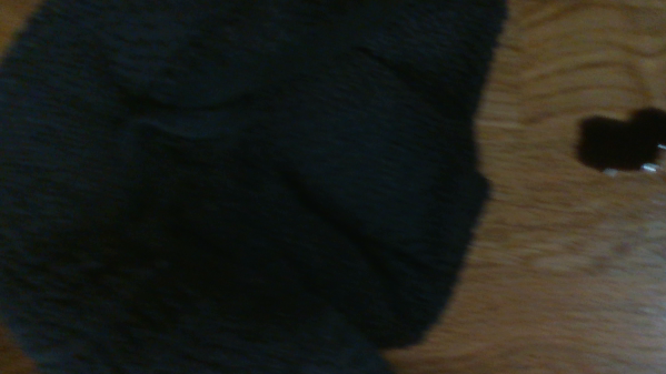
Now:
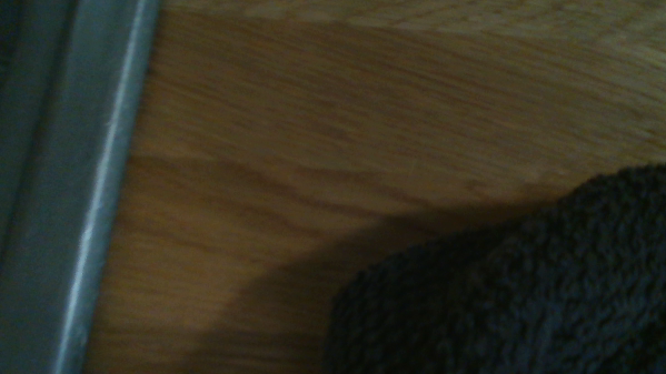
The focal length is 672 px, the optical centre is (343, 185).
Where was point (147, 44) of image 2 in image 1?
out of view
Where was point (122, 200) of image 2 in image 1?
out of view
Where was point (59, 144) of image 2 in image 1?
out of view
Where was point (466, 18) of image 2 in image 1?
out of view
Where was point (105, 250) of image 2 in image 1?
out of view
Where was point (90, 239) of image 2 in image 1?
out of view
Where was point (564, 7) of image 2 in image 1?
out of view
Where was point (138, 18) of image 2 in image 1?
out of view
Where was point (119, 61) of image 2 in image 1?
out of view
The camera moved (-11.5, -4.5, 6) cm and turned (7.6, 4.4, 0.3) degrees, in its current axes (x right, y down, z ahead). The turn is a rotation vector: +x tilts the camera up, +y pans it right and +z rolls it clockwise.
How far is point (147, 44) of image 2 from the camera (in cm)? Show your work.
Match in image 1: out of view, so can't triangulate
Estimated depth ≈ 23.0 cm
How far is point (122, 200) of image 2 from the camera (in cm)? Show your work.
Match in image 1: out of view, so can't triangulate
Estimated depth ≈ 21.7 cm
